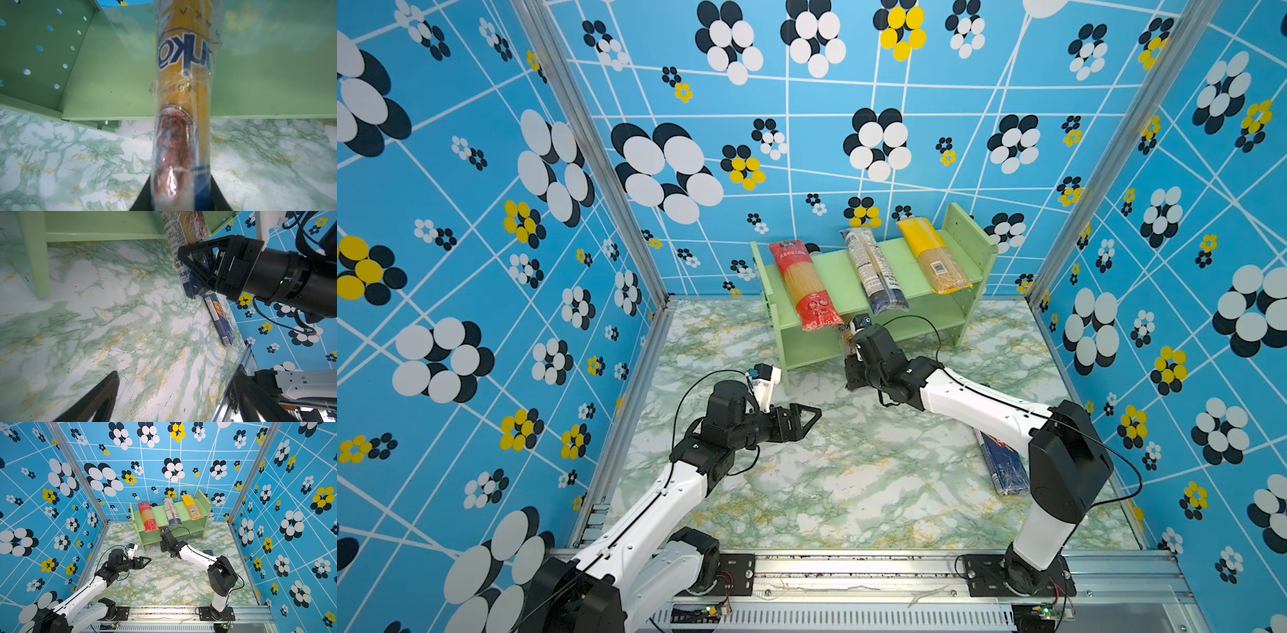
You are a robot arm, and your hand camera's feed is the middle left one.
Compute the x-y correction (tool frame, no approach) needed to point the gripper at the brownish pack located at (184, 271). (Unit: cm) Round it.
You'd go 2 centimeters to the right and 5 centimeters up.
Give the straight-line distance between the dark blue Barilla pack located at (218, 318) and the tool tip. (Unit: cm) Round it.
Roughly 42 centimeters.
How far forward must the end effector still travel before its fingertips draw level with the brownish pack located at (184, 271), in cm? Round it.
14 centimeters from the fingertips.
